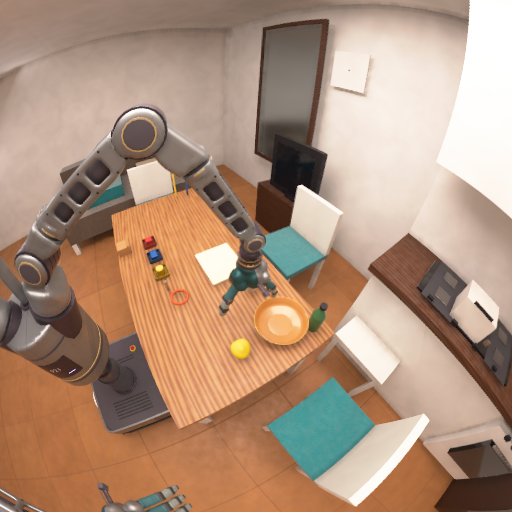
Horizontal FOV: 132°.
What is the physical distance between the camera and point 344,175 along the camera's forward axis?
2.030 m

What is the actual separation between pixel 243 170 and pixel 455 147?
3383 millimetres

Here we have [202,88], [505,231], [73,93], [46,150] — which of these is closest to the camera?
[505,231]

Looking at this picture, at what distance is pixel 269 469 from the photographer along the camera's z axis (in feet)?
3.281

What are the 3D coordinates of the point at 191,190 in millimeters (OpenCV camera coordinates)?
(-590, -599, 1914)

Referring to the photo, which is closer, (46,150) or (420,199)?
(420,199)

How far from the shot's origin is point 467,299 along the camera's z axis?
71.4 centimetres

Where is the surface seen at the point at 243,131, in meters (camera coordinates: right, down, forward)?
(-0.201, -1.998, 3.180)

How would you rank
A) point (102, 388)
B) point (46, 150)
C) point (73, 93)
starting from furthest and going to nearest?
point (46, 150) → point (73, 93) → point (102, 388)

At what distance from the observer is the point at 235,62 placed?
2541 millimetres

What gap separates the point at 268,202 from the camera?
2463mm

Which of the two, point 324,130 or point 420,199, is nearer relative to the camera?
point 420,199

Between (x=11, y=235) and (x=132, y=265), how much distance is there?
146.64 inches

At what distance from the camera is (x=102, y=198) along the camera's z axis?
2.169m

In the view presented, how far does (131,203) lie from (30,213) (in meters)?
2.339

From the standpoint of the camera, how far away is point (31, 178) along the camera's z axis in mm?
2056

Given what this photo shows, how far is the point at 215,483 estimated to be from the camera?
0.899 meters

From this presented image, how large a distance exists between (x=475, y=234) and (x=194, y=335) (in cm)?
170.6

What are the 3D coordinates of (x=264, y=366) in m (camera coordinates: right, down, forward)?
(0.037, 0.485, 0.893)

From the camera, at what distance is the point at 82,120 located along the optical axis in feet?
7.026

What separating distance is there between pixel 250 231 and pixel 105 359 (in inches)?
33.74

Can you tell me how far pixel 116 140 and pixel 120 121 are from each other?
0.124 ft

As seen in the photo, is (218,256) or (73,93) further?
(73,93)
